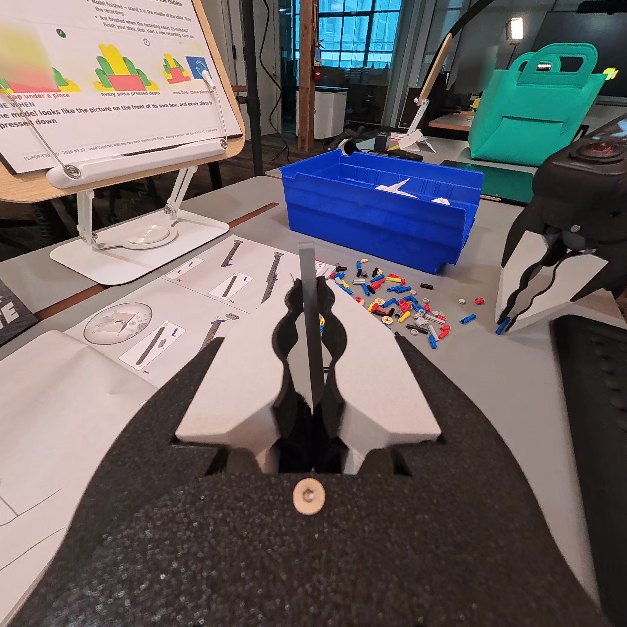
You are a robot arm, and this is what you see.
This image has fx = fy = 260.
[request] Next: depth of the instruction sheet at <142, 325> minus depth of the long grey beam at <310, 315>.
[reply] 0.139m
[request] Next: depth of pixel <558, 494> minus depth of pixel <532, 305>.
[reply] -0.075m
